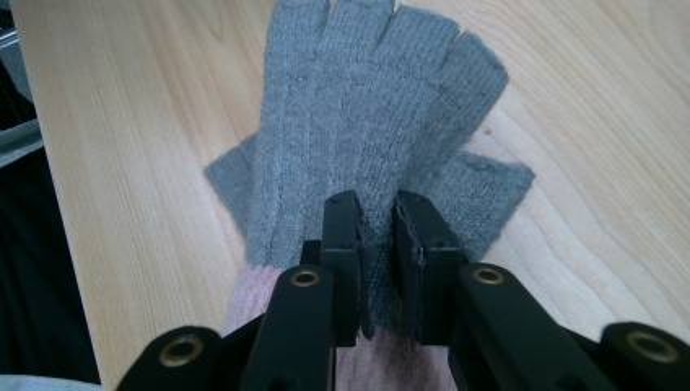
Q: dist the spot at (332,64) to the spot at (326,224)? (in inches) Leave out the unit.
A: 2.2
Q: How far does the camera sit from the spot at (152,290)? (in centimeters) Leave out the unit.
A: 18.2
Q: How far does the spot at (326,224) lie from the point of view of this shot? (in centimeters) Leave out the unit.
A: 8.5
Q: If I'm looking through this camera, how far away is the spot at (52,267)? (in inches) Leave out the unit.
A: 8.1
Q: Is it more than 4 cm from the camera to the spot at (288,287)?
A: yes
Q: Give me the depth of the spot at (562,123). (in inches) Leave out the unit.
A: 7.4
